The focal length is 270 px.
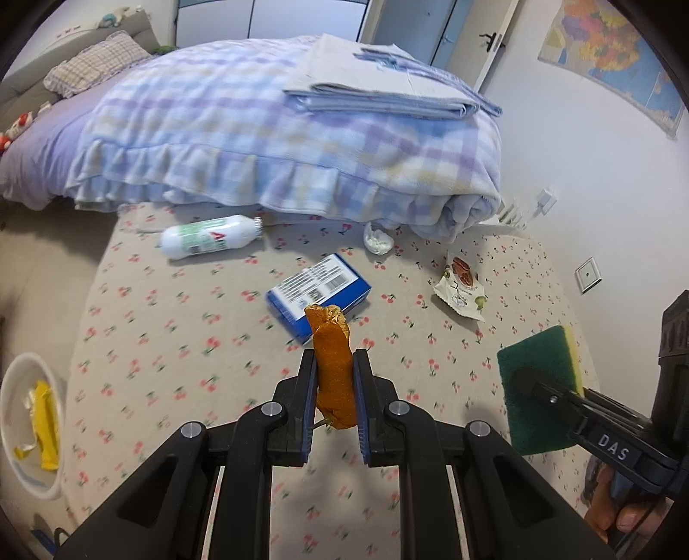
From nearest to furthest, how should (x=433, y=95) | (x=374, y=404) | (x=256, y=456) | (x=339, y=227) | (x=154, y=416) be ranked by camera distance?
(x=256, y=456) → (x=374, y=404) → (x=154, y=416) → (x=433, y=95) → (x=339, y=227)

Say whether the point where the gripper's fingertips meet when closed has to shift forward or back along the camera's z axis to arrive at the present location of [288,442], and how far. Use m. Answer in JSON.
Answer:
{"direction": "back", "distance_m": 0.065}

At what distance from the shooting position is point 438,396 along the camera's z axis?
247 millimetres

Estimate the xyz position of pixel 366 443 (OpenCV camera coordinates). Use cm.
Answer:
(0.8, 4.4, 6.7)

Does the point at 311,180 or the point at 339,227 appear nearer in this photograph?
the point at 311,180

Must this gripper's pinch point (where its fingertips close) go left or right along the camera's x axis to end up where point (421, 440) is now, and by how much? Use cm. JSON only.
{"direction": "right", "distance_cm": 2.4}

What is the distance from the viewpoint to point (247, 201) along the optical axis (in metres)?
0.278

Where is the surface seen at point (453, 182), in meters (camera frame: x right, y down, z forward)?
(0.123, -0.115, 0.245)

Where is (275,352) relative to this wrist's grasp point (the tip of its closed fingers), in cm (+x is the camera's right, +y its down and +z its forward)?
(-5.8, 2.3, 10.9)

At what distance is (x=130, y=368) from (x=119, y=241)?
0.178 metres

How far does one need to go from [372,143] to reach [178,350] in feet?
0.949

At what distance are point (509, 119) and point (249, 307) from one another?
5.852ft

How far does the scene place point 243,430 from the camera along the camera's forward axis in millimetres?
65

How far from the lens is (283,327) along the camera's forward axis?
25.5 cm

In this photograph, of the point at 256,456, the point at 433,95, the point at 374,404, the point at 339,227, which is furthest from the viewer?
the point at 339,227

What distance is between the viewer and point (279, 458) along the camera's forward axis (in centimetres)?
6.3

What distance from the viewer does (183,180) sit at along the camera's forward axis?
250 millimetres

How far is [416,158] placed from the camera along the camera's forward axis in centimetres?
26.1

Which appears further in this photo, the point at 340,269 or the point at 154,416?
the point at 340,269

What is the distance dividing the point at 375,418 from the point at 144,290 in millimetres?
278

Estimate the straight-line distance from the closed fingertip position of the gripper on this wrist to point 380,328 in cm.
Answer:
15.4

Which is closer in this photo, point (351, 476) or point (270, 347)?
point (351, 476)

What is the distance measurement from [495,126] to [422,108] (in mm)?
116

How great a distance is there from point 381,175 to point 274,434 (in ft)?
0.880

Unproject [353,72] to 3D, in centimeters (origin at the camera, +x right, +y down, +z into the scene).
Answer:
(1.9, -25.8, 23.3)

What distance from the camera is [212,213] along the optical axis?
301 millimetres

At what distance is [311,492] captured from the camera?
0.175 meters
